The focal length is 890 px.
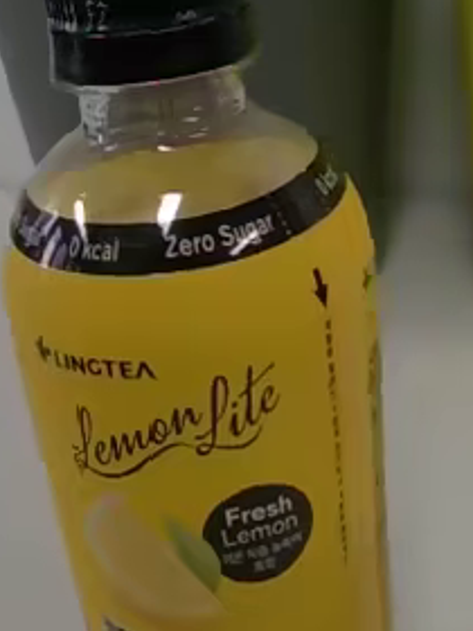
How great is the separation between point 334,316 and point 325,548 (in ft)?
0.140

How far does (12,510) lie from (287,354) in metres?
0.229

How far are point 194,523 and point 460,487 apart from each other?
201mm

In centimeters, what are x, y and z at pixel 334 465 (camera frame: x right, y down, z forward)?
(1.5, 2.3, 14.4)

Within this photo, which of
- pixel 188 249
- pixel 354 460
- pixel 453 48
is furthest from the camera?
pixel 453 48

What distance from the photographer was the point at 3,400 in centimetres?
39.2

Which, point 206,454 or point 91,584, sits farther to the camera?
point 91,584

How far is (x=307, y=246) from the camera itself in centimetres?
12.7

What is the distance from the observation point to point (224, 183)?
12.4 centimetres

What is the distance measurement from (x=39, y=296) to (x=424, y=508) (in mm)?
217

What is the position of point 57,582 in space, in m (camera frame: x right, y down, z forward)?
(-0.059, 0.088, 0.296)

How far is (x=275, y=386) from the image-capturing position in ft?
0.427

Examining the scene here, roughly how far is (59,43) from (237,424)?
0.060 meters

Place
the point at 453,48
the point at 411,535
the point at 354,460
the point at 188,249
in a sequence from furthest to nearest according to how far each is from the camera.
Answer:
the point at 453,48, the point at 411,535, the point at 354,460, the point at 188,249

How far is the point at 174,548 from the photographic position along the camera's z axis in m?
0.142

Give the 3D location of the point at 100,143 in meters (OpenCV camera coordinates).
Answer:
(-0.020, -0.025, 0.127)

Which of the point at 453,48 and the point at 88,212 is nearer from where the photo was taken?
the point at 88,212

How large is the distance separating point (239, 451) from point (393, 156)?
1.329ft

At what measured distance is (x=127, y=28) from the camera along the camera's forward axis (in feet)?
0.377

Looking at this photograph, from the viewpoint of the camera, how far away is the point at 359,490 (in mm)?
152

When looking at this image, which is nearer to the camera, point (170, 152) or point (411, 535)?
point (170, 152)

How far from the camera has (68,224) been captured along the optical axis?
126 millimetres

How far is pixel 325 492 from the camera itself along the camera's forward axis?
0.145m
